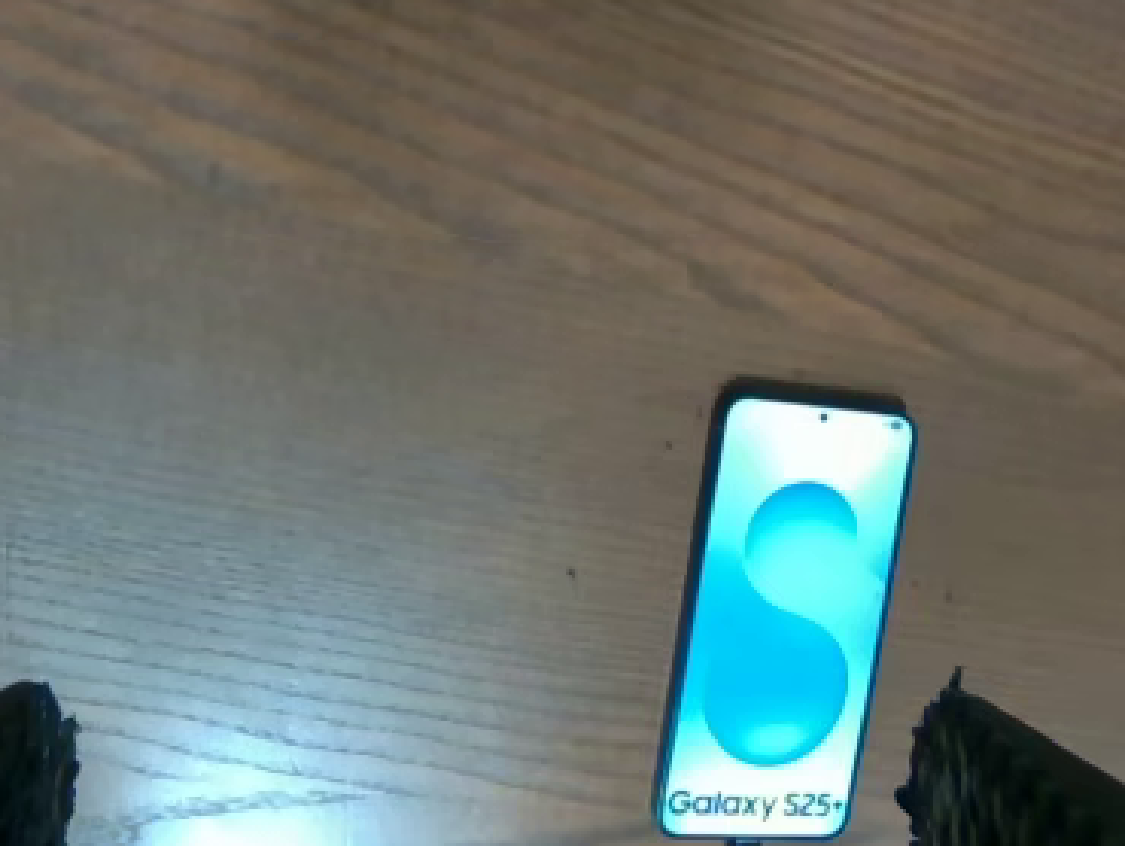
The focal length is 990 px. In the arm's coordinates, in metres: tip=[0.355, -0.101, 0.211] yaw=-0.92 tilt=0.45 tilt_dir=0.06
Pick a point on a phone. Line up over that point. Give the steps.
Phone: pixel (807, 473)
Spot straight below the gripper: (311, 444)
Offset right in the image: about 0.165 m
Offset up in the image: about -0.013 m
Image right, in the arm's axes = (cos(yaw), sin(yaw)) = (cos(-0.92), sin(-0.92)) = (0.606, -0.796)
Image up, in the arm's axes = (-sin(yaw), cos(yaw)) = (0.796, 0.606)
Move = offset right * image right + offset up * image up = 0.165 * (0.606, -0.796) + (-0.013) * (0.796, 0.606) = (0.090, -0.139) m
New position = tip + move = (0.355, -0.101) + (0.090, -0.139) = (0.445, -0.240) m
Distance to move = sqrt(0.090^2 + (-0.139)^2) = 0.166 m
Already lined up (within 0.02 m)? 0.166 >= 0.02, so no
